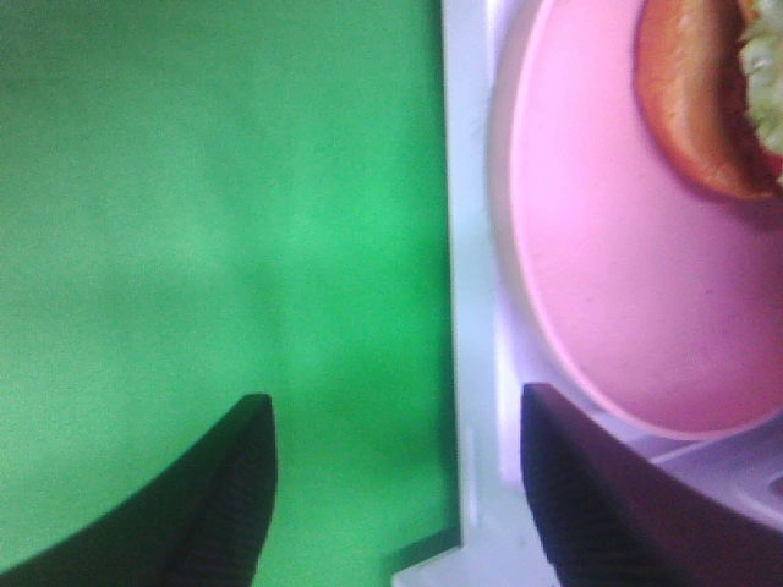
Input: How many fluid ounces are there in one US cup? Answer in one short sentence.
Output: One US cup holds 8 US fluid ounces.
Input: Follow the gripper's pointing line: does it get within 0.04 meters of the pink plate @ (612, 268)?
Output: No
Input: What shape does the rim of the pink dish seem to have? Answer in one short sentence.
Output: The rim is curved, as if the dish were round.
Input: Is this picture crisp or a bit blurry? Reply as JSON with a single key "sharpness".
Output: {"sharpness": "a bit blurry"}
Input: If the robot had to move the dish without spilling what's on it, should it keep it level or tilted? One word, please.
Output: Level
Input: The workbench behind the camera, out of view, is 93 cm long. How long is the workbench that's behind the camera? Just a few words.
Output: 93 cm long
